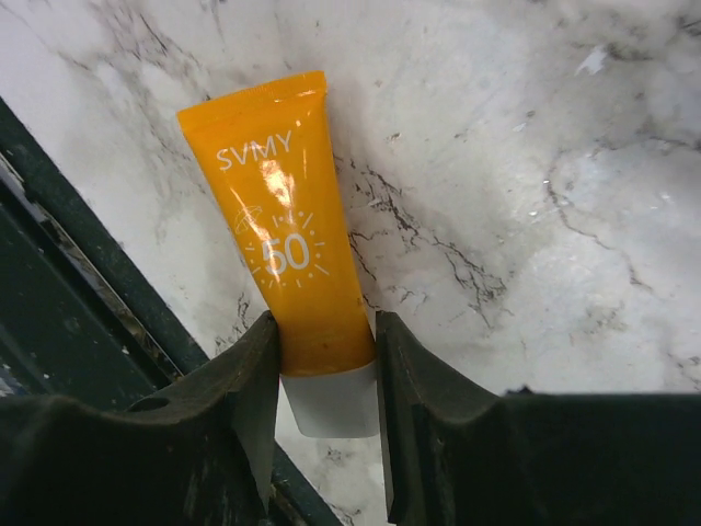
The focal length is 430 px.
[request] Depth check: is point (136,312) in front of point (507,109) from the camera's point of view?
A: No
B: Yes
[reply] A
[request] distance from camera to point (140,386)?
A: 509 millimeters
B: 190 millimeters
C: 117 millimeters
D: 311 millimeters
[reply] B
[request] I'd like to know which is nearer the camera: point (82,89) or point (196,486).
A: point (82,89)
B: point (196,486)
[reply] B
